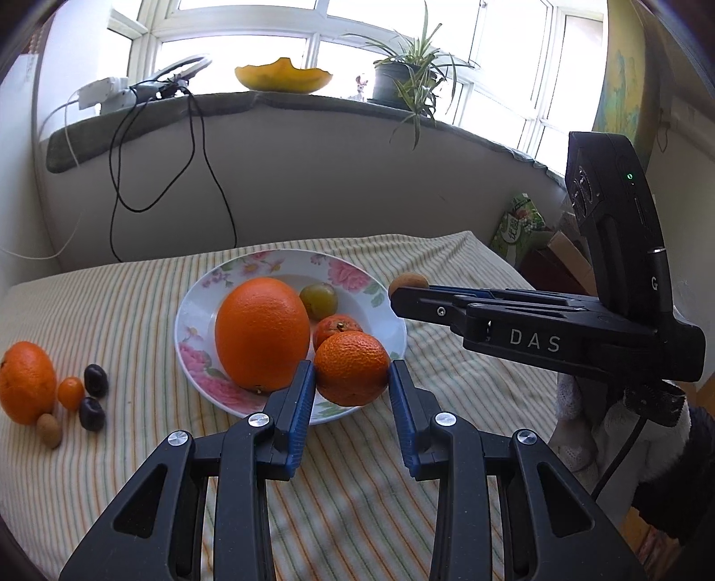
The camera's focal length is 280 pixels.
closer one? the potted spider plant seen at 404,78 / point 288,403
Point 288,403.
How far into the scene is point 285,384, counting from the camera?
Point 285,384 sits about 161 mm away.
Is the curved grey sill seen at 285,105 more distant from the camera than 200 mm? Reply YES or NO.
YES
